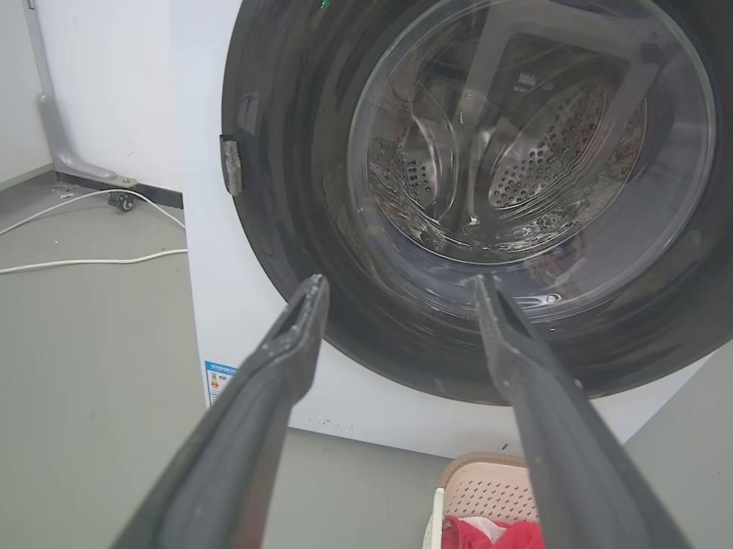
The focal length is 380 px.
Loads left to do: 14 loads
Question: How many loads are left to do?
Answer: There are 14 loads left to do.

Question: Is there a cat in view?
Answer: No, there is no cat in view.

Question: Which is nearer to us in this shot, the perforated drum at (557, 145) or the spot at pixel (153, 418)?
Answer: When the perforated drum at (557, 145) and the spot at pixel (153, 418) are compared by distance to the camera, the closer is the perforated drum at (557, 145).

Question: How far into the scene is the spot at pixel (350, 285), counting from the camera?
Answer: The estimated depth of the spot at pixel (350, 285) from the camera is 39.2 cm.

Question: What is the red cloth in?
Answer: A light pink basket.

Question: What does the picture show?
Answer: A gripper with two dark fingers is in front of a white front-loading washing machine on a grey floor, with a basket nearby.

